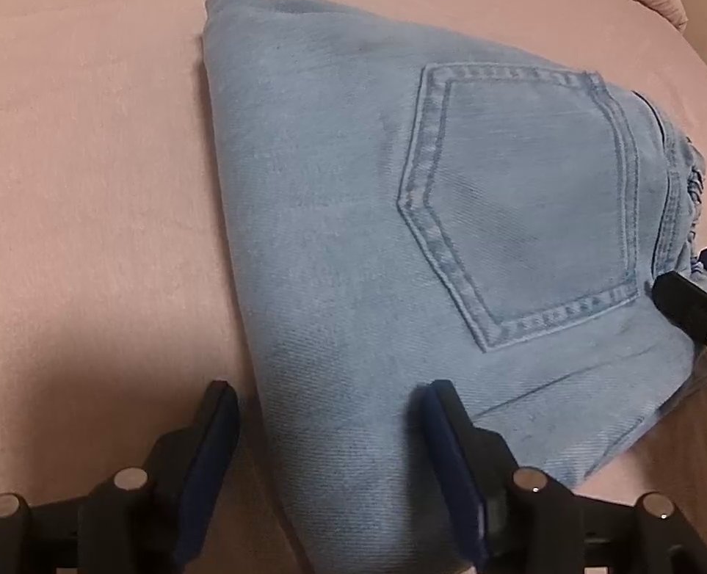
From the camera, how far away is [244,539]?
4.02 inches

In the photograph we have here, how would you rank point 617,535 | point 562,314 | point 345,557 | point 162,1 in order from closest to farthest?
point 617,535
point 345,557
point 562,314
point 162,1

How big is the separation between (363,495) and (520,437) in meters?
0.049

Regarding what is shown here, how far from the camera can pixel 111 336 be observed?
11.2 cm

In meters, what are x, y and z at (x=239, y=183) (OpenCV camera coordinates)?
(-0.032, -0.029, 0.122)

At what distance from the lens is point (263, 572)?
100 mm

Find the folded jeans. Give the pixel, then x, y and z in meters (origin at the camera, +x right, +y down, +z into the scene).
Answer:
(453,271), at (0.030, -0.005, 0.133)

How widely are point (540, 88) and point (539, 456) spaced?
12.6cm

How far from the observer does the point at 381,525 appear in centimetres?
9.7

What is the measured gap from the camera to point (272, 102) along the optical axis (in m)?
0.126

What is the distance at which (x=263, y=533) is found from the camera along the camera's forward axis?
105 mm

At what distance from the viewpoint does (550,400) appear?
5.00 inches

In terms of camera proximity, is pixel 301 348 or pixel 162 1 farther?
pixel 162 1

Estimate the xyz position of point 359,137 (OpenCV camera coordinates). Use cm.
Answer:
(0.2, -4.5, 13.1)

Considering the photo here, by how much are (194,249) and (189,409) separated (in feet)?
0.159

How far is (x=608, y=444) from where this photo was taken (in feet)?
0.396

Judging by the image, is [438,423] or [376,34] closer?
[438,423]

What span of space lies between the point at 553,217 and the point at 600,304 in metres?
0.039
